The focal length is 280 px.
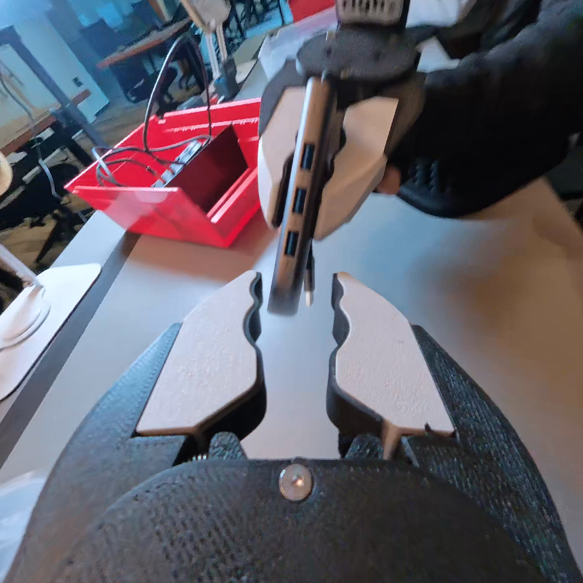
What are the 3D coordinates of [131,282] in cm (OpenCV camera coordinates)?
(-23.3, -1.2, 41.0)

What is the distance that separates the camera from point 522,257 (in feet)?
0.785

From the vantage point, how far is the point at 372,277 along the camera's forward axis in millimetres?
279

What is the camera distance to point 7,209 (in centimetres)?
180.9

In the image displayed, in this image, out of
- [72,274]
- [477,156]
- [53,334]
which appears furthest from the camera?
[72,274]

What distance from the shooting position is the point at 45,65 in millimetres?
4401

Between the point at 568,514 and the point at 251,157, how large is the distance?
0.531 metres

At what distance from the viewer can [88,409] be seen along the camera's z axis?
0.295 m

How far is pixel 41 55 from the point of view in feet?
14.297

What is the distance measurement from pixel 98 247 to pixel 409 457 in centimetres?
59.7

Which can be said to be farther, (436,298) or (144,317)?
(144,317)

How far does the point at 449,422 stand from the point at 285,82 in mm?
197

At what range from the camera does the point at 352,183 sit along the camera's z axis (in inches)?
5.36

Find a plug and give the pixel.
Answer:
[309,285]

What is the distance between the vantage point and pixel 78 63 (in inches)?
192.90

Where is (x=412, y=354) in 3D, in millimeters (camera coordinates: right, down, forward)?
(36, 19, 81)

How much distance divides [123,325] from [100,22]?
4.058 meters

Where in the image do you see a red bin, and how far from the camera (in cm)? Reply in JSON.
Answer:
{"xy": [168, 193], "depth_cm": 31.2}

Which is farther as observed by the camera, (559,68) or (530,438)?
(559,68)

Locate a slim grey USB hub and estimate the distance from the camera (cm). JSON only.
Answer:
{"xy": [300, 193], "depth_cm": 12.9}
